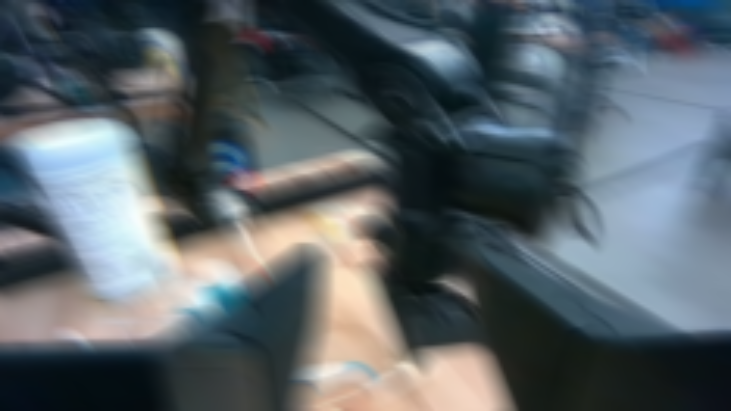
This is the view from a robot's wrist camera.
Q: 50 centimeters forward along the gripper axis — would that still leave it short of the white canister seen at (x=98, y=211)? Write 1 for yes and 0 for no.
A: 0
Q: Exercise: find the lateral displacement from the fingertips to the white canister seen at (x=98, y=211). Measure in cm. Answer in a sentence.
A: The off-center distance of the white canister seen at (x=98, y=211) from the gripper centerline is 31.3 centimeters to the left.
